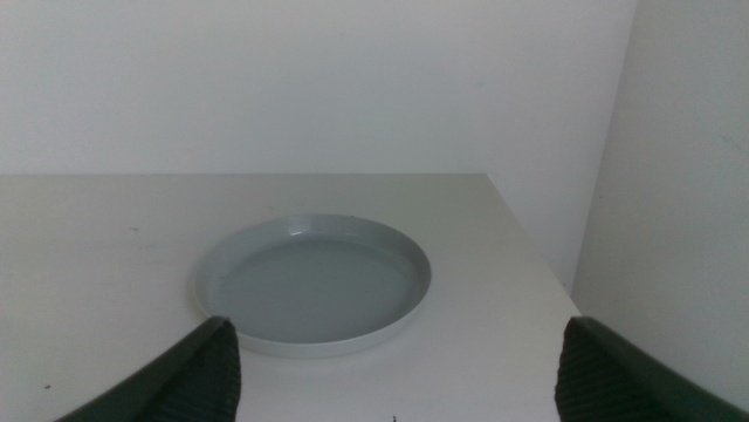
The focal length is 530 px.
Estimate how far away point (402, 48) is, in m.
0.583
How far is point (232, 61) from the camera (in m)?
0.577
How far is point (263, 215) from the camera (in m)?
0.547
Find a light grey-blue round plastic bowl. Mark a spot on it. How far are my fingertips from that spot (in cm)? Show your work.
Where the fingertips would meet: at (399, 356), depth ~ 11.9 cm
Light grey-blue round plastic bowl: at (313, 279), depth ~ 44.0 cm
Ahead = object depth - fingertip depth = 44.0 - 11.9 = 32.1 cm
Right of the fingertips ~ -5.2 cm
Down from the fingertips ~ 2.3 cm
Straight-line distance = sqrt(ahead**2 + right**2 + down**2) = sqrt(32.1**2 + (-5.2)**2 + 2.3**2) = 32.6 cm
